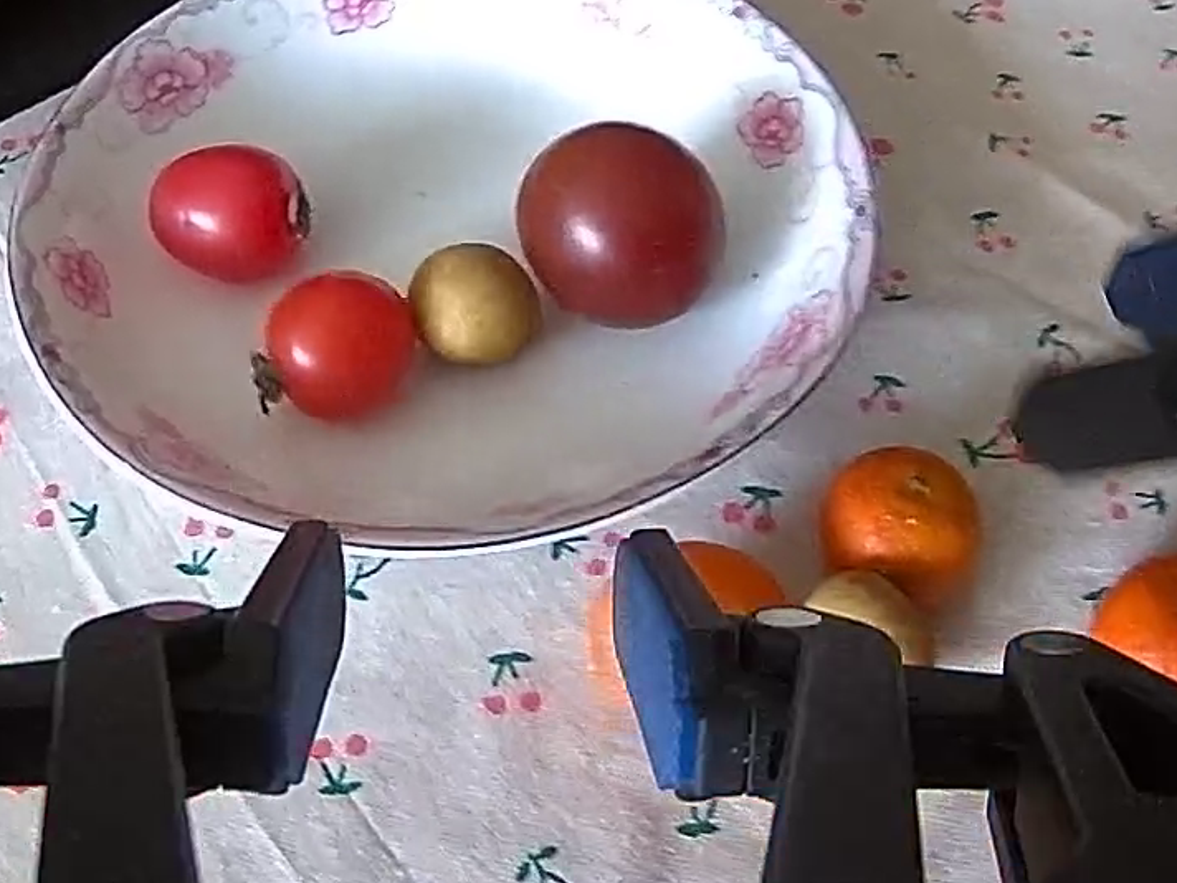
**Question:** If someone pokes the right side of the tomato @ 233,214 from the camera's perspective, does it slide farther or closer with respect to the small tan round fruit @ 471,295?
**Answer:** farther

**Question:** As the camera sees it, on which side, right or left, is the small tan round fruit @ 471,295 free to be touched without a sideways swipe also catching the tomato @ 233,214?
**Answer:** right

